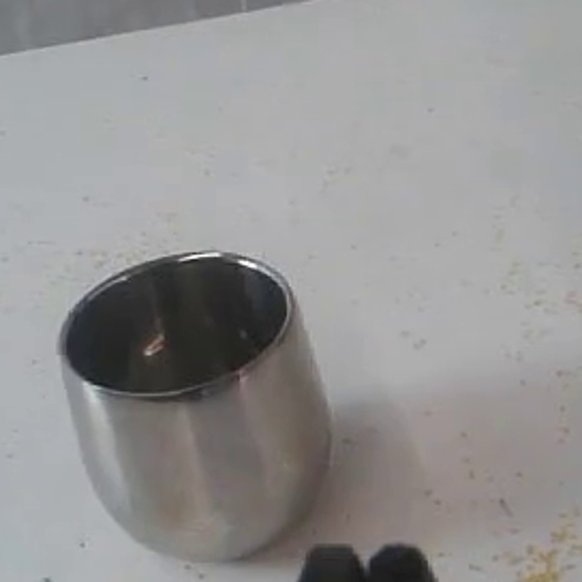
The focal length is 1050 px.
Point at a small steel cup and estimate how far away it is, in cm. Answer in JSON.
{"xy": [197, 405], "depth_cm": 27.1}
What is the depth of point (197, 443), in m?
0.28
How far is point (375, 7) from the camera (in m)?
0.68
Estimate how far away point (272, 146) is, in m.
0.54
